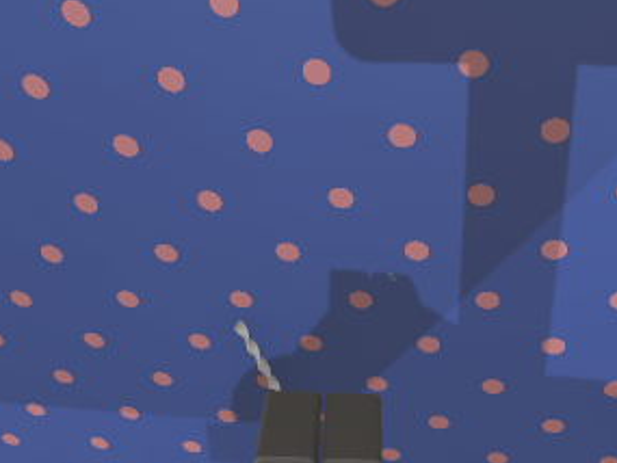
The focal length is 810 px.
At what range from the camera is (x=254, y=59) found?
0.587 ft

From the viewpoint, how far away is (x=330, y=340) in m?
0.230

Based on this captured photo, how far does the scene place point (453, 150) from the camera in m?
0.182

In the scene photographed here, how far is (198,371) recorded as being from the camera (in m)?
0.251
